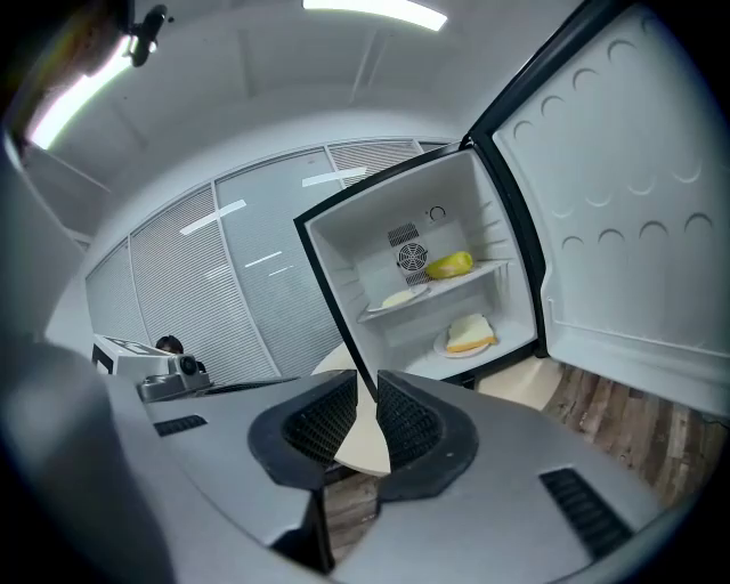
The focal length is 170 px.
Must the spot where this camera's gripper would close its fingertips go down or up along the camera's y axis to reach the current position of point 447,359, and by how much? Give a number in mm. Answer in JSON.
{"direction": "down", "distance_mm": 112}

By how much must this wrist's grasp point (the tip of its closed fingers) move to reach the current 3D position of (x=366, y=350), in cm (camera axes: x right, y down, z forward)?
(0.7, 8.4, 25.8)

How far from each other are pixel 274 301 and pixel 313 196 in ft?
3.05

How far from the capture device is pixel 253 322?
1151mm

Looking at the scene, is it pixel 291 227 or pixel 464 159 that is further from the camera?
pixel 291 227

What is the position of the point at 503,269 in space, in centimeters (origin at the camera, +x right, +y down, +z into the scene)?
(30.5, -4.1, 32.3)

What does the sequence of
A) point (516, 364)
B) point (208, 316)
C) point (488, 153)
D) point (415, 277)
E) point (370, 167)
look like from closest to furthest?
point (488, 153), point (516, 364), point (415, 277), point (208, 316), point (370, 167)

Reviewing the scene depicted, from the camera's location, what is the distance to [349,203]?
0.32 meters

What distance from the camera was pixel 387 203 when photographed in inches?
15.01

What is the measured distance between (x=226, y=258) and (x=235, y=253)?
8.4 cm

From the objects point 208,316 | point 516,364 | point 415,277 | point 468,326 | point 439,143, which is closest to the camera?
point 516,364

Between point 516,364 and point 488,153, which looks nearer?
point 488,153

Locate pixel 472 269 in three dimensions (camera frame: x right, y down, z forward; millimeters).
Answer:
(249, -43, 365)

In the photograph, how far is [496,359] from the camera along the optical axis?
297mm

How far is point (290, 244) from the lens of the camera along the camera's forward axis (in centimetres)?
126.8

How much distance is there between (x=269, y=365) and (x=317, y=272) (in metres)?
1.21

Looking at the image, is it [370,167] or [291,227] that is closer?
[291,227]

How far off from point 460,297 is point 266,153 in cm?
193.0

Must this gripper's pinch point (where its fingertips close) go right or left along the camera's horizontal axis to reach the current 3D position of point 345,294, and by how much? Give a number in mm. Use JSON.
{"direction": "left", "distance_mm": 41}

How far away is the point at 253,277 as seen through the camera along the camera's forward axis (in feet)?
3.86

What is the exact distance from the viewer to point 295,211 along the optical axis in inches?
51.10

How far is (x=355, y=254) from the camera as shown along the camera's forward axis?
0.53m

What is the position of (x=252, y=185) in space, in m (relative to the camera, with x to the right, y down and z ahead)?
(-0.989, -0.894, 1.206)

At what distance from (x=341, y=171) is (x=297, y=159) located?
0.44m

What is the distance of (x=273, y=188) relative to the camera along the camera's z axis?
1255mm

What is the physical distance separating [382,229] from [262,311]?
44.41 inches

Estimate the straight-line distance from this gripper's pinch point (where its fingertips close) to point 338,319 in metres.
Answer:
0.25
